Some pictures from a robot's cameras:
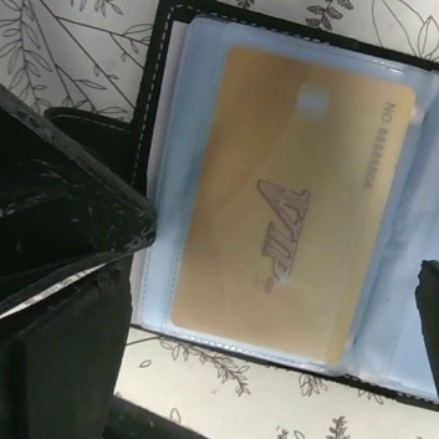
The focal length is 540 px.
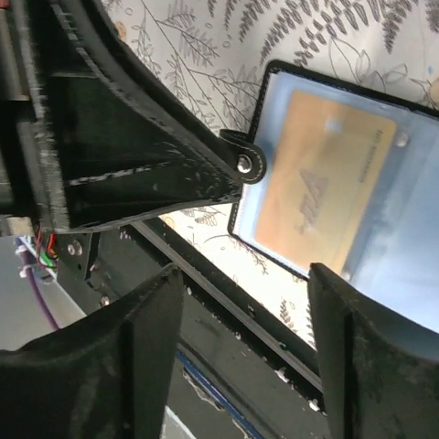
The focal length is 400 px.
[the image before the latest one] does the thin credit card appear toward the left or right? Right.
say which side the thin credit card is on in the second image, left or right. Right.
